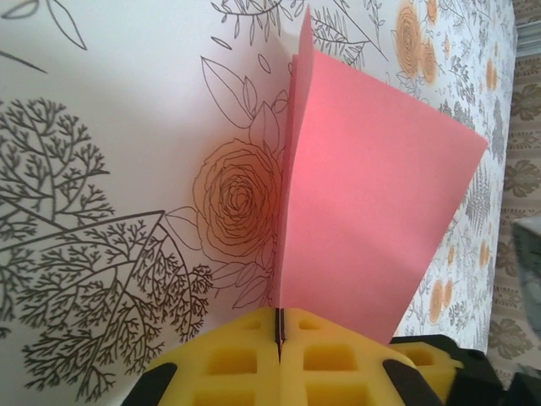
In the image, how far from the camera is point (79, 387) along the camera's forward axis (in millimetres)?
76

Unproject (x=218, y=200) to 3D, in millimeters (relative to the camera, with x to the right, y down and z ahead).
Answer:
(-17, -1, 103)

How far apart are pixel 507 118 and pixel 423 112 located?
0.592 metres

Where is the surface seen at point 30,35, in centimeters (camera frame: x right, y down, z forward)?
(-4.8, -3.3, 6.5)

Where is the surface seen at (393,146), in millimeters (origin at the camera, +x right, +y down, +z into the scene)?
(38, -18, 104)

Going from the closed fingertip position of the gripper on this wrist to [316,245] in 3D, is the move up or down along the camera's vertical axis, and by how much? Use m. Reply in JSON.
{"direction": "up", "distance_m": 0.020}

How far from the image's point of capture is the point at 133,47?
0.264ft

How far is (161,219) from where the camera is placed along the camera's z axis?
8.9 cm

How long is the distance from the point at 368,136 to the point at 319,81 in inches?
0.93

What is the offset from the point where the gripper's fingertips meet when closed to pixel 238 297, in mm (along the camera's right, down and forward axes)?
(-14, -2, 19)

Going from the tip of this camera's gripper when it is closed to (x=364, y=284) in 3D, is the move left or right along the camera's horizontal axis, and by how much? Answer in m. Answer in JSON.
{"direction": "right", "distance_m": 0.030}

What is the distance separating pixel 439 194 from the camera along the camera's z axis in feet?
0.342

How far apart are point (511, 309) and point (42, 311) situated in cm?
68.7

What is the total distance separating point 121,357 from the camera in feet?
0.272

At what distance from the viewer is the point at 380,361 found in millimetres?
62

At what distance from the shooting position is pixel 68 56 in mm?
70

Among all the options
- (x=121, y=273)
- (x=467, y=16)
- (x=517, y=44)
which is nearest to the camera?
(x=121, y=273)

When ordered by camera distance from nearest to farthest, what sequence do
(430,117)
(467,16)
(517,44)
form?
(430,117) → (467,16) → (517,44)

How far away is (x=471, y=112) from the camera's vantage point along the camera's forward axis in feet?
1.159

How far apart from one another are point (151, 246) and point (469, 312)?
1.475 ft

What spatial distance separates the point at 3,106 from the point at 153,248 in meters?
0.044

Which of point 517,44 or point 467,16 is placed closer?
point 467,16

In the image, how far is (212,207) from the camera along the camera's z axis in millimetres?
102

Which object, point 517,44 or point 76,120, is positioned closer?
point 76,120

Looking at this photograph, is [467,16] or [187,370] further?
[467,16]

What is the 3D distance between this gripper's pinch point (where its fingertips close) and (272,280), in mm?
31

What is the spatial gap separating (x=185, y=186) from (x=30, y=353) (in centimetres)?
5.1
